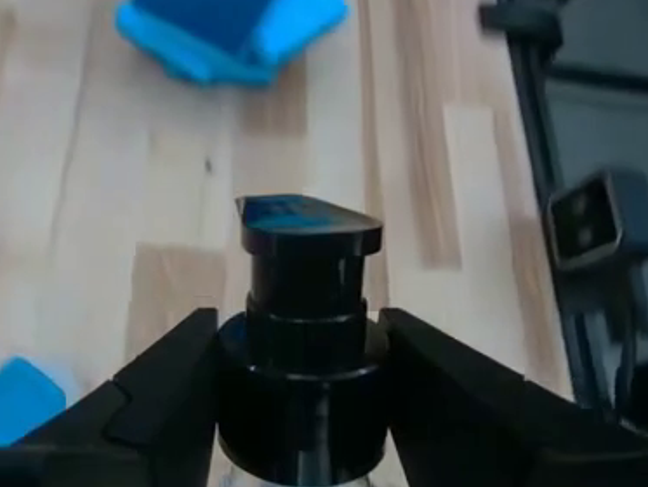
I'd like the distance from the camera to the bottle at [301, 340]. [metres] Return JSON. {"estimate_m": 0.085}
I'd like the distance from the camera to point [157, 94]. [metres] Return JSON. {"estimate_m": 0.311}
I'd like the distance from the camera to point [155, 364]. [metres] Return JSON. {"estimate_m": 0.077}
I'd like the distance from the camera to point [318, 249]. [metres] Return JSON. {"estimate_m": 0.083}
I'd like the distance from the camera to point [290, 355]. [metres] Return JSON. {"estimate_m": 0.085}
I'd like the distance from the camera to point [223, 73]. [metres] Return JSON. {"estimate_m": 0.307}
